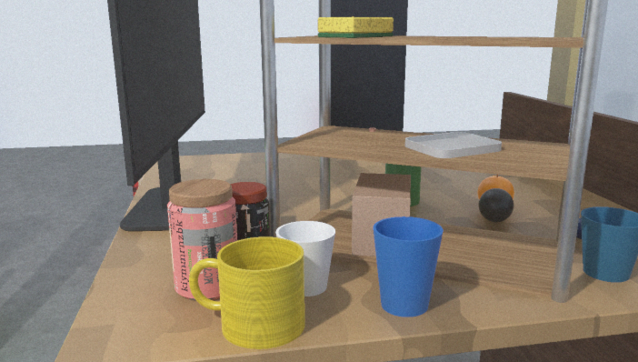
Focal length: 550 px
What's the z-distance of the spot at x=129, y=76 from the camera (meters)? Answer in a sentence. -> The distance from the camera to the spot at x=129, y=76 is 0.674 m.
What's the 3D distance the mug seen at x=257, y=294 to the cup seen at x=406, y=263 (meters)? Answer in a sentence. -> The distance from the mug seen at x=257, y=294 to the cup seen at x=406, y=263 is 0.165 m.
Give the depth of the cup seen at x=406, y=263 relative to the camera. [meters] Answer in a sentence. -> The z-distance from the camera to the cup seen at x=406, y=263 is 0.596 m.
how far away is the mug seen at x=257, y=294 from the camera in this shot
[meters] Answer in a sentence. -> The scene depth at the mug seen at x=257, y=294 is 0.548 m.
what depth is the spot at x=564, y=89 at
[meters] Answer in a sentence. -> The distance between the lens and the spot at x=564, y=89 is 2.571 m.
